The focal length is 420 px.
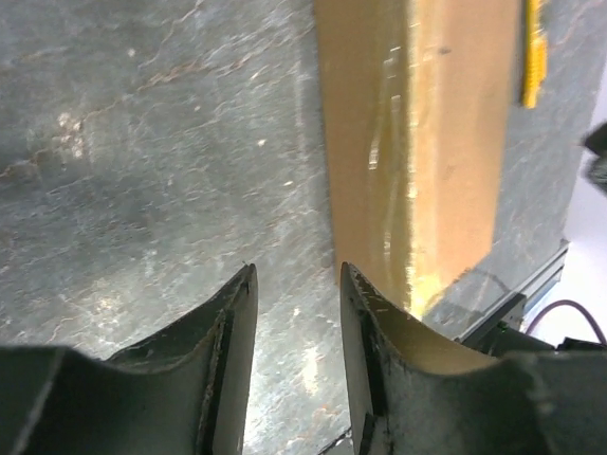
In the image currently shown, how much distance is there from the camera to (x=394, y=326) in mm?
91

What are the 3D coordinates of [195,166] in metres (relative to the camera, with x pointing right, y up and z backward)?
(-0.042, 0.023, -0.159)

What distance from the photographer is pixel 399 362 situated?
6.5 cm

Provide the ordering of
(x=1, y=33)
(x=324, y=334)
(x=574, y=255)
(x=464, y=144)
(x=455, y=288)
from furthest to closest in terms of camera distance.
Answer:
(x=574, y=255), (x=455, y=288), (x=324, y=334), (x=464, y=144), (x=1, y=33)

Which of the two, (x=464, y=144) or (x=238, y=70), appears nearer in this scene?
(x=238, y=70)

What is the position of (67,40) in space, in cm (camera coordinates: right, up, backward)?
(-6.9, 5.4, -11.9)

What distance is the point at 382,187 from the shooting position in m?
0.187

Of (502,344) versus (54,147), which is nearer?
(54,147)

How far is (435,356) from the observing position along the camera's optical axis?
7.1cm

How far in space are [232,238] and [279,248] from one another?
30 millimetres

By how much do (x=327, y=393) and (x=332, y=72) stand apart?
19.8cm

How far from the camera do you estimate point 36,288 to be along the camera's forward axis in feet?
0.431

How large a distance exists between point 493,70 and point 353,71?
0.258 feet

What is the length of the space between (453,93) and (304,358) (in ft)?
0.534

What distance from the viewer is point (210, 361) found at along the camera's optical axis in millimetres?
76

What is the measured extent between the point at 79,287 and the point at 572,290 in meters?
0.767

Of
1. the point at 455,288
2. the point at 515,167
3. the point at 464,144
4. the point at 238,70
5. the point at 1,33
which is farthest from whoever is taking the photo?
the point at 515,167

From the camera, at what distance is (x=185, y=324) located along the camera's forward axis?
0.304ft

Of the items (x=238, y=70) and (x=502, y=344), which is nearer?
(x=238, y=70)

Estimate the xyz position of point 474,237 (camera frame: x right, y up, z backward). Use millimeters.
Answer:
(99, -6, -239)

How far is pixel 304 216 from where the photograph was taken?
0.690 ft

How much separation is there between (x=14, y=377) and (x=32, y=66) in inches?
4.46

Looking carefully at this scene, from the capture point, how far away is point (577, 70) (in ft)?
1.519
